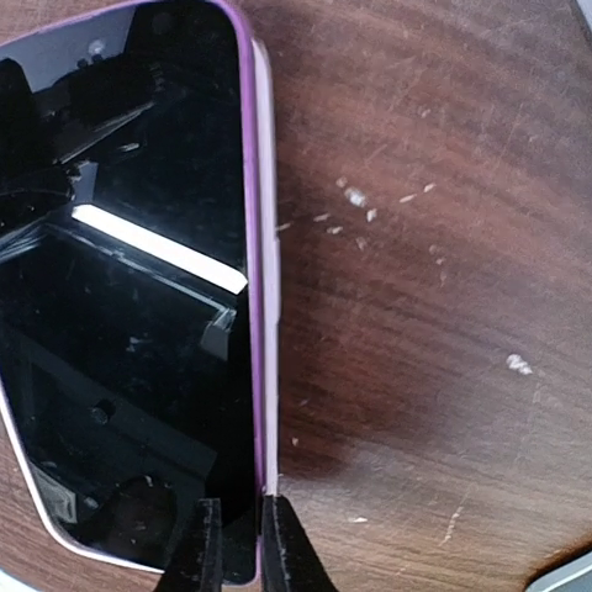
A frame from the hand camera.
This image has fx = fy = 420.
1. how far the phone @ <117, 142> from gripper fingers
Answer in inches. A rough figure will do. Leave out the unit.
3
